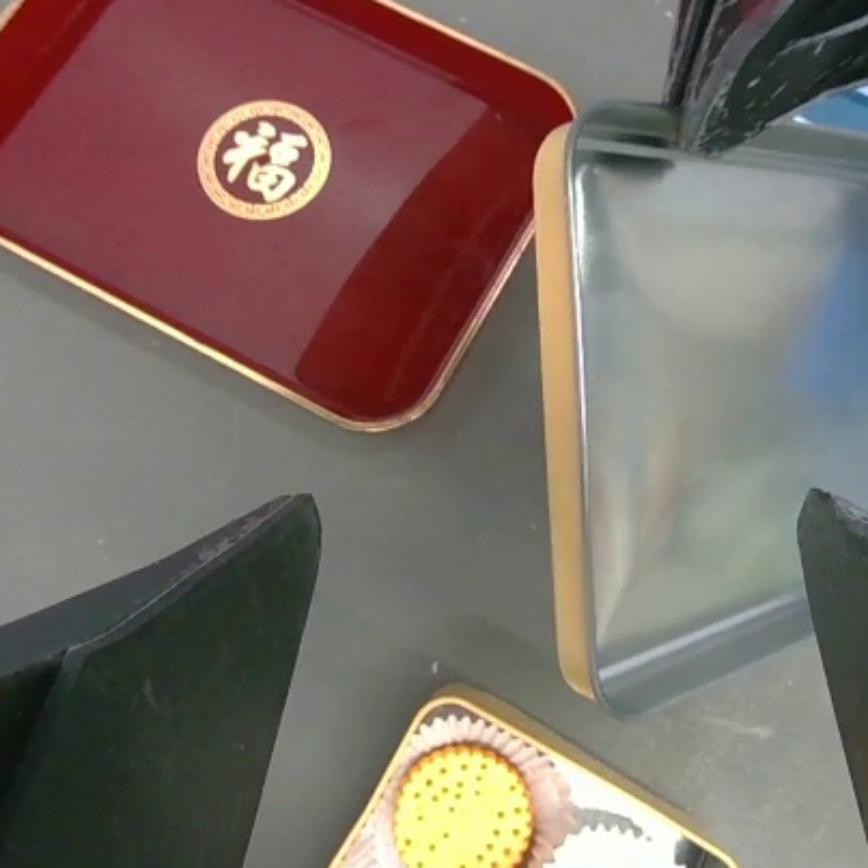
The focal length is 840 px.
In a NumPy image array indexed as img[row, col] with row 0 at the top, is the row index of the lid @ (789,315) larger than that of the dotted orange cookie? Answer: No
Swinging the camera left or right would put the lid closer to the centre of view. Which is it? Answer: Right
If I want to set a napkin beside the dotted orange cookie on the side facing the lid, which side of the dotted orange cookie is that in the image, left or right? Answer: Right
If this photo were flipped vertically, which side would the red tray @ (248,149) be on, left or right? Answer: Left
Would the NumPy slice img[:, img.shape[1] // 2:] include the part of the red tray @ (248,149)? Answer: No
